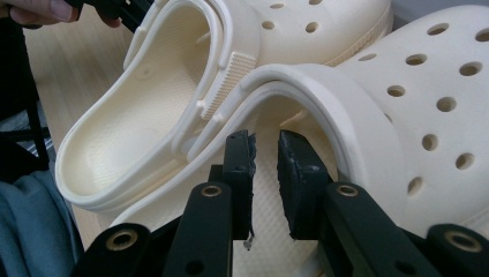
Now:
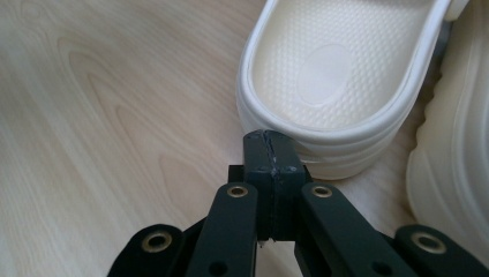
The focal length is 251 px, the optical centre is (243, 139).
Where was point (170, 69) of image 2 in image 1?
hidden
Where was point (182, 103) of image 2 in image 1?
hidden
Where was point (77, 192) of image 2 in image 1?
hidden
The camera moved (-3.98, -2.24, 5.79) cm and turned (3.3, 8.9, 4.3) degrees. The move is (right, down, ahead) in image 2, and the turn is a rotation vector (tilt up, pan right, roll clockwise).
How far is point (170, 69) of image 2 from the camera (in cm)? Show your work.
Same point in image 1: hidden, so can't triangulate
Depth by eye ≈ 19.5 cm
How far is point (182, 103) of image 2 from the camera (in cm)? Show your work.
Same point in image 1: hidden, so can't triangulate
Depth by eye ≈ 17.8 cm
